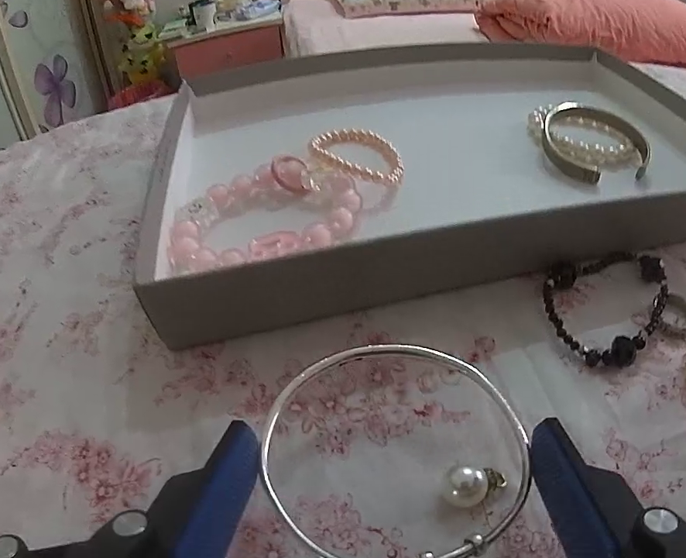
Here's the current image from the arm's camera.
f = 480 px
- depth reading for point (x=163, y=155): 22.4 cm
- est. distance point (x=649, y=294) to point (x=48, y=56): 191.8 cm
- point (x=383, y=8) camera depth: 156.5 cm
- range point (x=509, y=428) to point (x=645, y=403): 5.2 cm
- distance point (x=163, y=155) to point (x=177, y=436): 14.2 cm
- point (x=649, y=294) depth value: 17.1 cm
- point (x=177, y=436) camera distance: 14.6 cm
